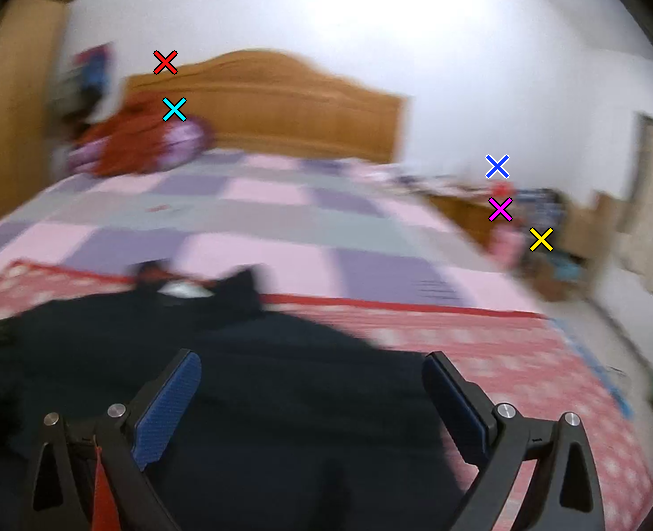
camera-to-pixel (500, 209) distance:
1.9 m
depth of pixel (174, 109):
1.4 m
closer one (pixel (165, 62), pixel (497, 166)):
pixel (165, 62)
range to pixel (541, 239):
1.9 m
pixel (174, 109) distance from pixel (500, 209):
2.5 m
